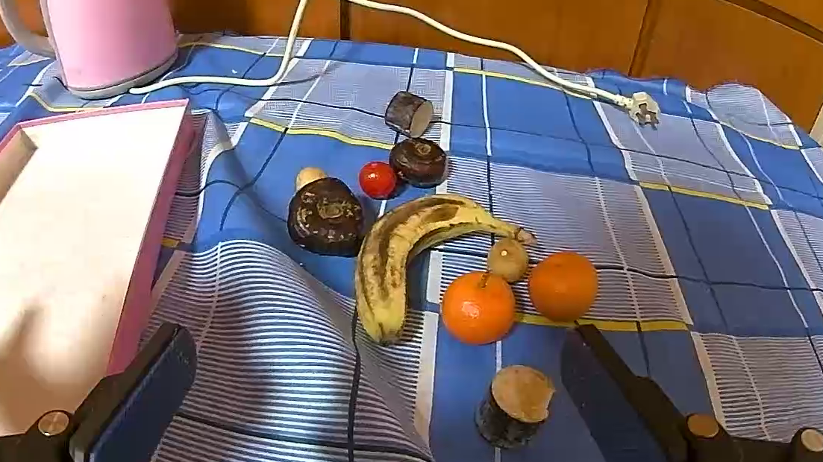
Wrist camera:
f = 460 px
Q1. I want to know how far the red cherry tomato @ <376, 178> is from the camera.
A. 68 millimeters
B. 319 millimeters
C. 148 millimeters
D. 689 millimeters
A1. B. 319 millimeters

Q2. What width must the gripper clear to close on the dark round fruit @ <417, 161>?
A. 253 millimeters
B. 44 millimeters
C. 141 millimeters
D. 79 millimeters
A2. B. 44 millimeters

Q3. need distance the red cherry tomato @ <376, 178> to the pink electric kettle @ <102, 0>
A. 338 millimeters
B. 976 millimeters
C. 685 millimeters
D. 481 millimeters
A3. A. 338 millimeters

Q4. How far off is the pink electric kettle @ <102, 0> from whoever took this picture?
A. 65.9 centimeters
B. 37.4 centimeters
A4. B. 37.4 centimeters

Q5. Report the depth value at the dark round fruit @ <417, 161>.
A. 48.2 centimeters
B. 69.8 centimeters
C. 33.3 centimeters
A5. C. 33.3 centimeters

